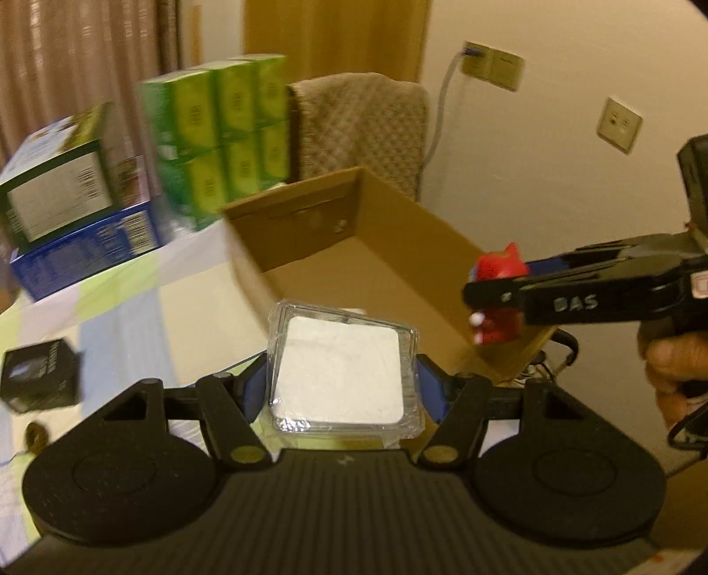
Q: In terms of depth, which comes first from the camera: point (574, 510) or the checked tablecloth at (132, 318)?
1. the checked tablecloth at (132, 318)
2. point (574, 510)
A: 2. point (574, 510)
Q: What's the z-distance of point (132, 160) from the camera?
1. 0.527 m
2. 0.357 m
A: 1. 0.527 m
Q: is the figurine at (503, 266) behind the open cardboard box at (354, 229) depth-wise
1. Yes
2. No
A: 2. No
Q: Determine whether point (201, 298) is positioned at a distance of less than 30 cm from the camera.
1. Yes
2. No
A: 2. No
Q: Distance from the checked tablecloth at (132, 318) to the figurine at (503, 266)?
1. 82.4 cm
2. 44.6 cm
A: 2. 44.6 cm
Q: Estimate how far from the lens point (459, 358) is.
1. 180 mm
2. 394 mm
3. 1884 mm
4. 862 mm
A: 2. 394 mm
